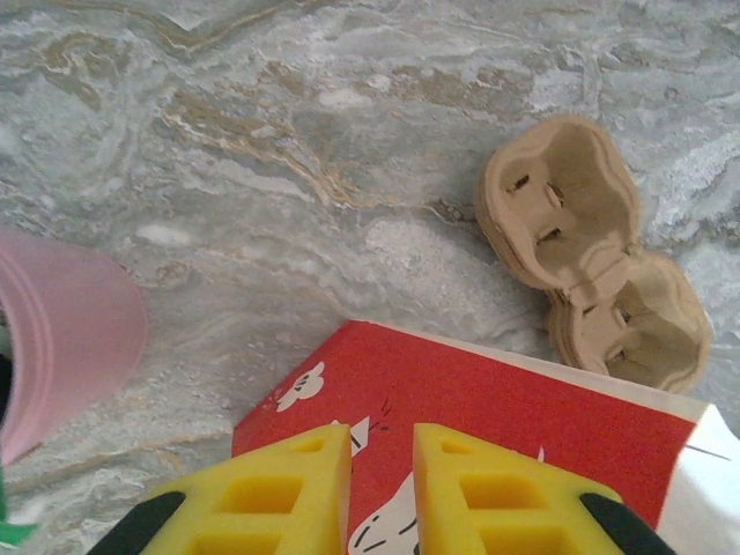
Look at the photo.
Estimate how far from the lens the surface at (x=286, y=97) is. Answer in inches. Around 12.6 in.
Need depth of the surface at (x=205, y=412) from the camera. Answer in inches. That's 11.8 in.
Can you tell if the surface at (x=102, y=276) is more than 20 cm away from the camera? yes
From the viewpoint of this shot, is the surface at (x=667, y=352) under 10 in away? no
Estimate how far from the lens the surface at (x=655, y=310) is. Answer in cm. It's roughly 33.3 cm from the lens.
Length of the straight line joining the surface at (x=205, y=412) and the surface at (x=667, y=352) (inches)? ~13.2 in
